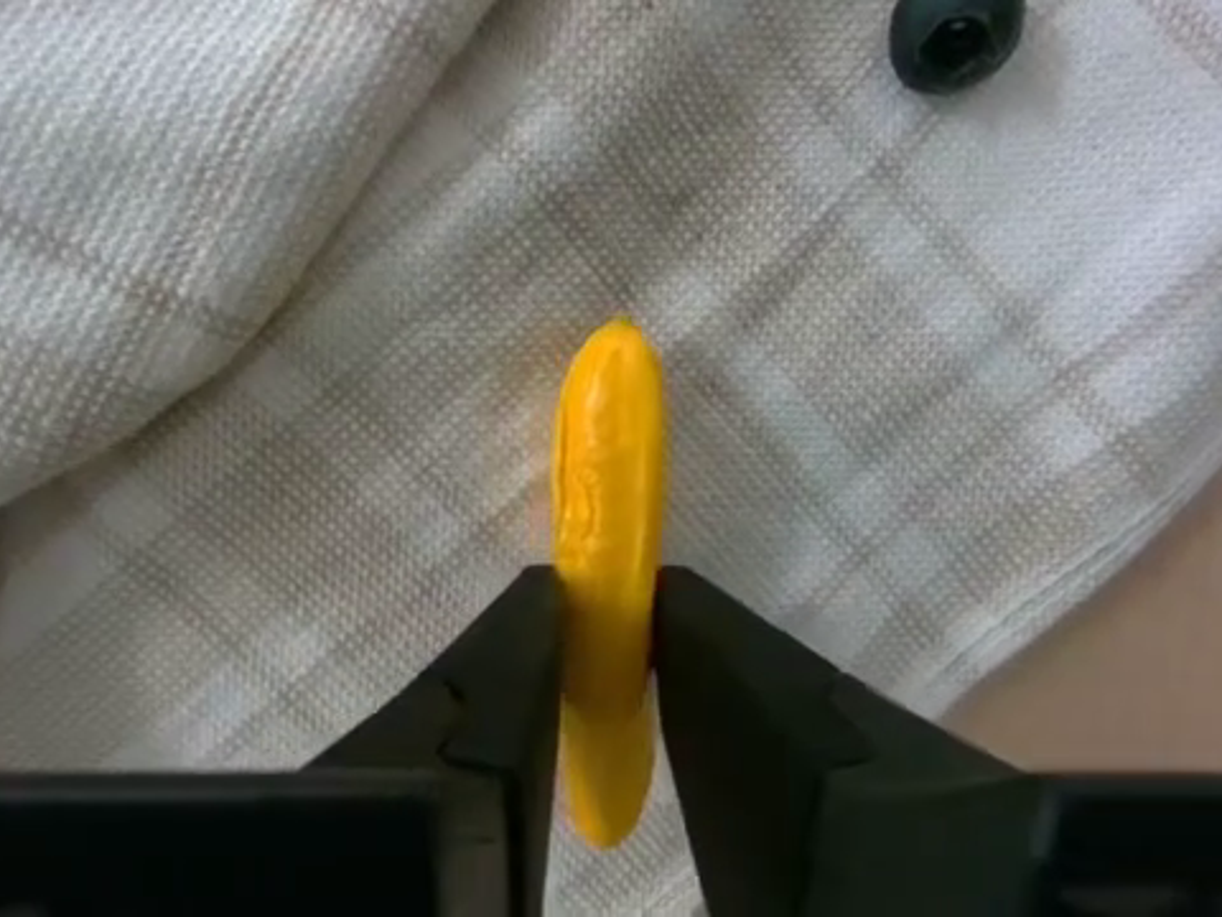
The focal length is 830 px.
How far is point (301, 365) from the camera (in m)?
0.103
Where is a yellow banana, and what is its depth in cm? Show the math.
Location: (609, 408)
Edge pixels: (608, 324), (608, 844)
Apparent size = 844 - 324 = 520 px
Physical size ≈ 6.7 cm
Depth = focal length × physical size / apparent size = 830 × 6.7 / 520 = 10.7 cm
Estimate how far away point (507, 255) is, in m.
0.105
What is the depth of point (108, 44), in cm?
8.8
